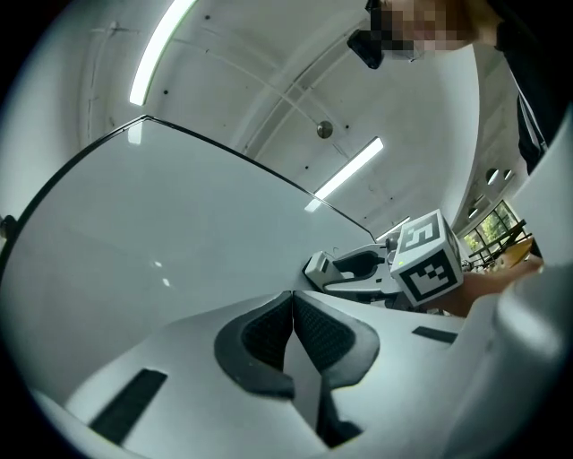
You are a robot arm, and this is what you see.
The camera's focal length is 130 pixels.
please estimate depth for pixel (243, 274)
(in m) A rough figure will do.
about 0.19 m
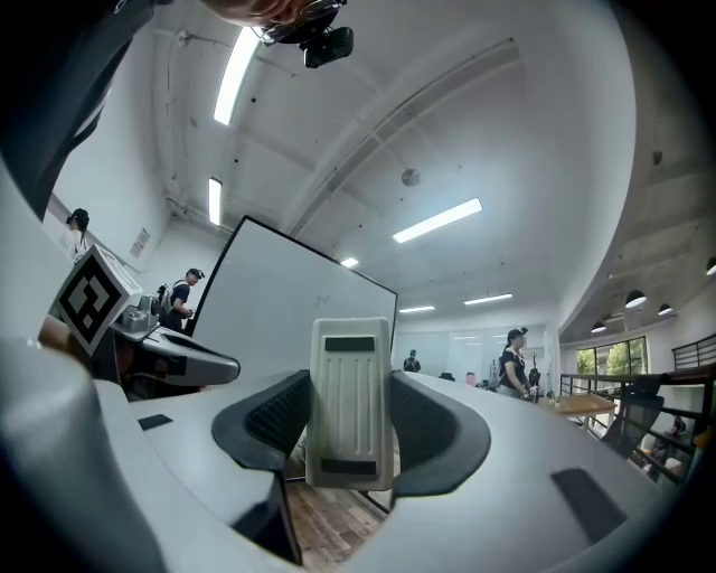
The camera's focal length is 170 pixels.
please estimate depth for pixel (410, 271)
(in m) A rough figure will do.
about 4.79 m
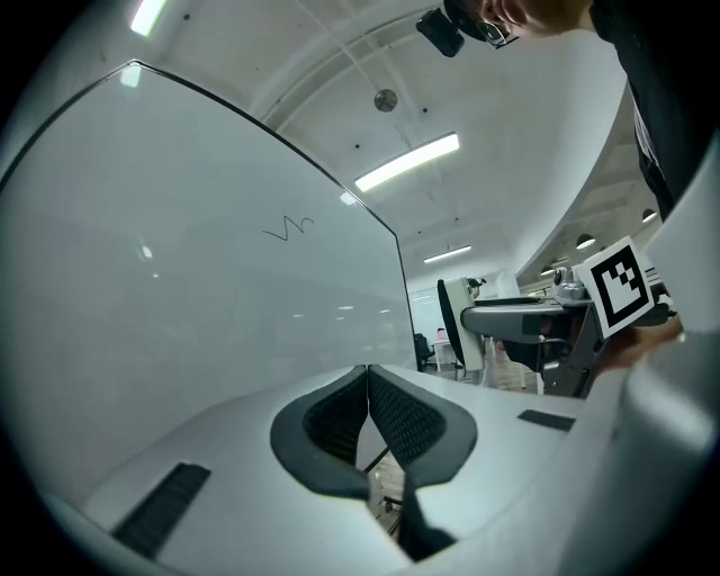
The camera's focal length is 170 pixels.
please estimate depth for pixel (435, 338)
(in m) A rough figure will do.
about 4.96 m
